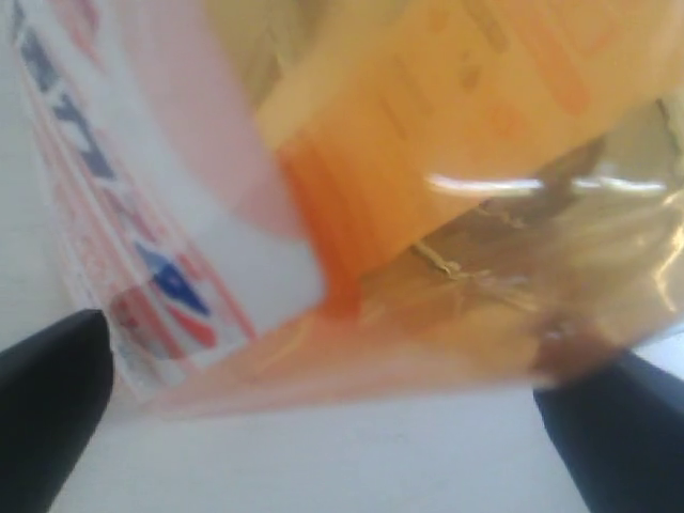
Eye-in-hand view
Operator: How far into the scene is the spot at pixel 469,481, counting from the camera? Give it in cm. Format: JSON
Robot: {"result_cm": 23.9}
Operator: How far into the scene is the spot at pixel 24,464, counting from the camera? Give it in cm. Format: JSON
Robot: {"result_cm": 8.8}
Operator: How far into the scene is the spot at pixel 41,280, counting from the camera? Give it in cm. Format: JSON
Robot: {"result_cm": 19.7}
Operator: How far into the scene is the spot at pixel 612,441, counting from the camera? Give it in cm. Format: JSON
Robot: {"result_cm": 9.7}
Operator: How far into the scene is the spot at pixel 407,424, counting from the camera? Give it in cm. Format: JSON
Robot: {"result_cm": 23.7}
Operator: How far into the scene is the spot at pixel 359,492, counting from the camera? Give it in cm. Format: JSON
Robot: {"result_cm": 21.8}
